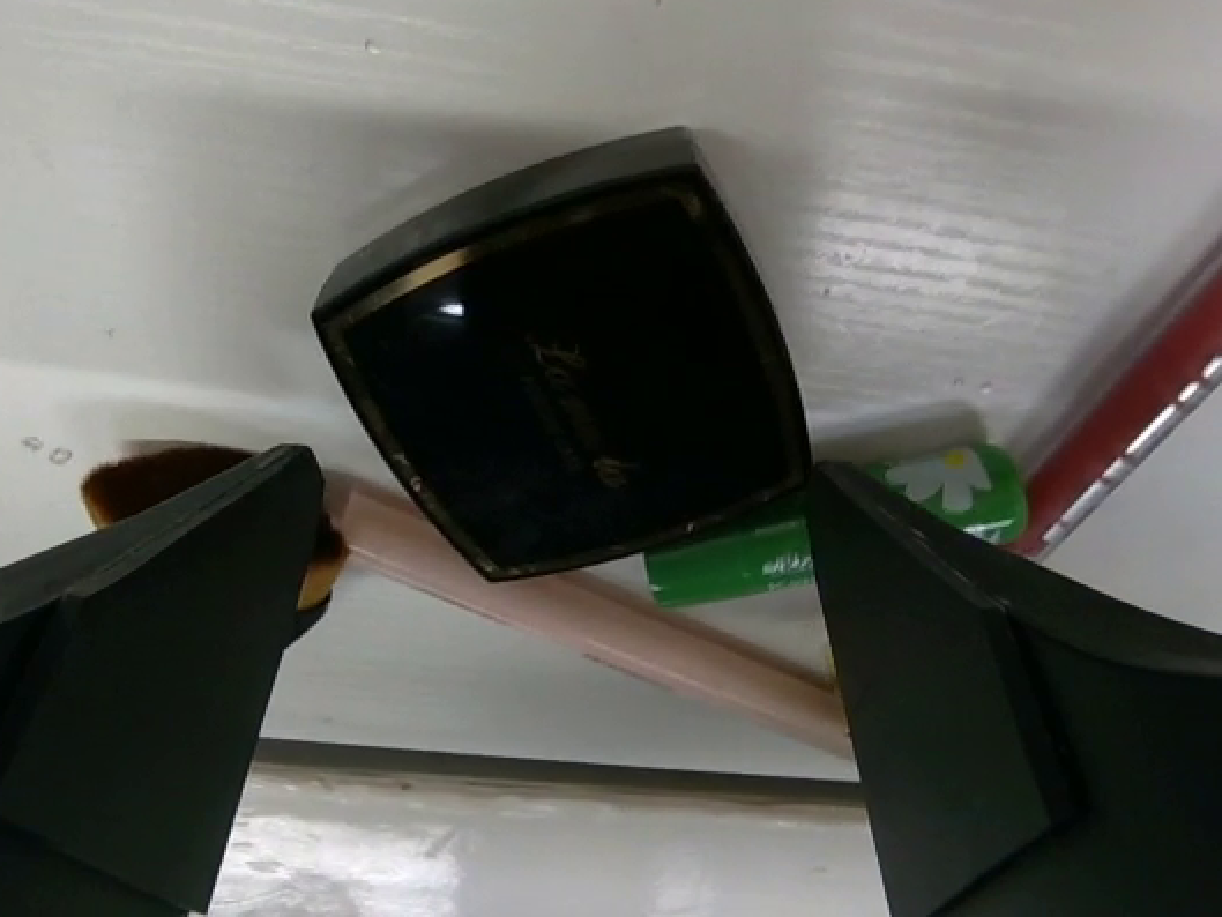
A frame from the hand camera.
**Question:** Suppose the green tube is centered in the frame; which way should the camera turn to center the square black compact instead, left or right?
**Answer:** left

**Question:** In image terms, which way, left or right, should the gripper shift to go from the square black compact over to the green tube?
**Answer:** right

